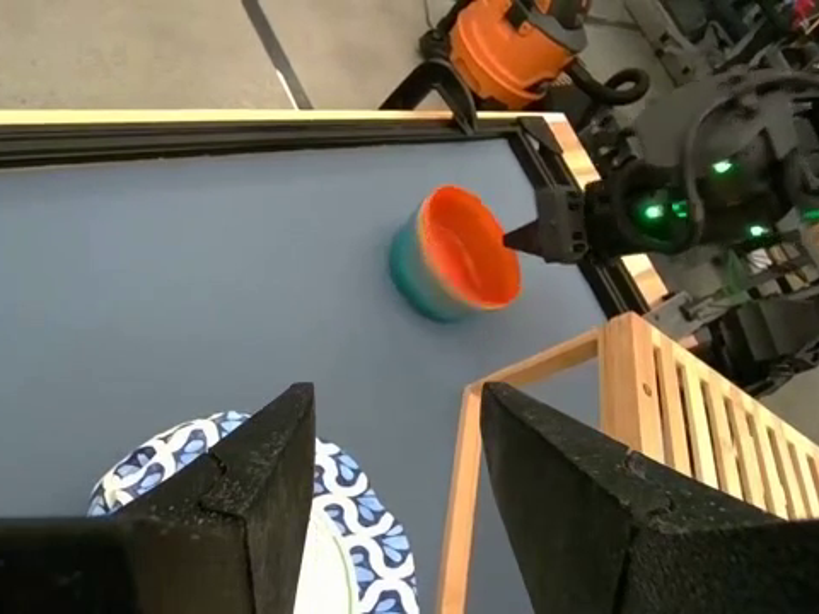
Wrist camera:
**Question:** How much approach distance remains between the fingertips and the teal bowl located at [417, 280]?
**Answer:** 37.5 cm

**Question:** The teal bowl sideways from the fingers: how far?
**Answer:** right by 4.8 cm

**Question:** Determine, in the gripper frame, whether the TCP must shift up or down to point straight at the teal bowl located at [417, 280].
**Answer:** down

